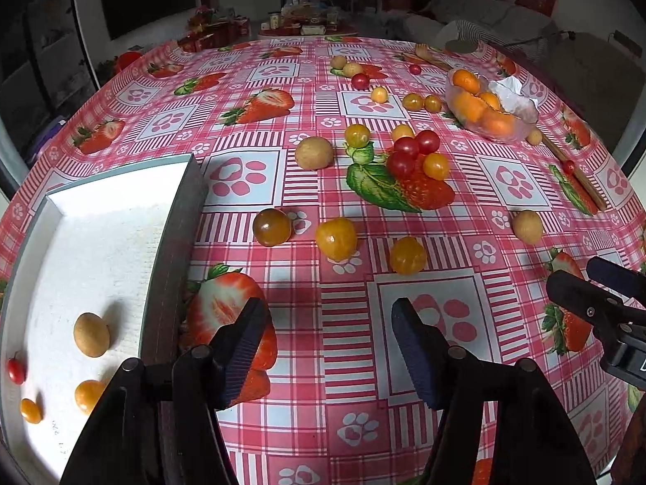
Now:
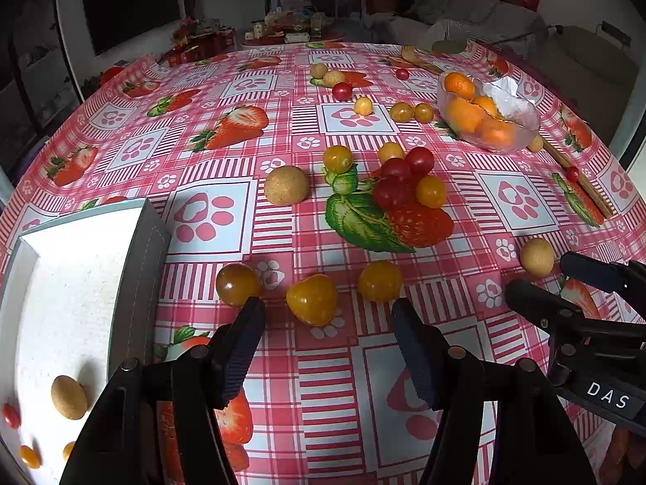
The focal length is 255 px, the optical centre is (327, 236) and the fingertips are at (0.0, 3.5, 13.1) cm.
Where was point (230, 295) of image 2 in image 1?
[265, 235]
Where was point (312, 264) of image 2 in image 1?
[335, 215]
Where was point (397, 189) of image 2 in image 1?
[407, 162]
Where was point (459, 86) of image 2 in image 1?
[465, 81]
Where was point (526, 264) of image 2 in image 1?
[518, 233]
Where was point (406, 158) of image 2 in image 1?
[415, 138]
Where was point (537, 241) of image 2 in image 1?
[528, 214]
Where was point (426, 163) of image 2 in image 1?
[432, 143]
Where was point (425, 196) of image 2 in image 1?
[430, 169]
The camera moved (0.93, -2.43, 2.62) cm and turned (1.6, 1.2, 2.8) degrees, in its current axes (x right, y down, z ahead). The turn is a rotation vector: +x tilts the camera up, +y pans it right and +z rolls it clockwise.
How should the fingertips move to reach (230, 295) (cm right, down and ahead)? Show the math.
In image 1: (265, 235)
Lens distortion: too large to triangulate
Estimated depth ≈ 11.3 cm
Right of the camera ≈ -4.6 cm
Down from the camera ≈ 2.8 cm
From the fingertips = (right, down, depth) − fingertips = (-4.6, 2.8, 11.3) − (0.0, 3.5, 13.1) = (-4.6, -0.7, -1.8) cm
Between the fingers? maybe
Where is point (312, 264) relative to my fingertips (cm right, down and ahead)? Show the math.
In image 1: (335, 215)
Lens distortion: small
Corrected for the turn = (335, 215) rotated by (-1.6, -1.2, -2.8) degrees = (329, 222)
Parallax in y = 222 − 264 = -42 px
Pixels from centre = 222 − 236 = -14 px
Depth = (focal length × move down − pixels from centre × move ahead) ÷ parallax = (255 × (-2.43) − (-14) × 2.62) ÷ (-42) = (-619.65 − (-36.68)) ÷ (-42) = -582.97 ÷ (-42) = 13.9 cm
Right of the camera = (x − centre x) × depth ÷ focal length = (312 − 327) × 13.9 ÷ 255 = -0.8 cm
Down from the camera = (y − centre y) × depth ÷ focal length = (264 − 236) × 13.9 ÷ 255 = 1.5 cm
From the fingertips = (right, down, depth) − fingertips = (-0.8, 1.5, 13.9) − (0.0, 3.5, 13.1) = (-0.8, -2.0, 0.8) cm
Between the fingers? maybe
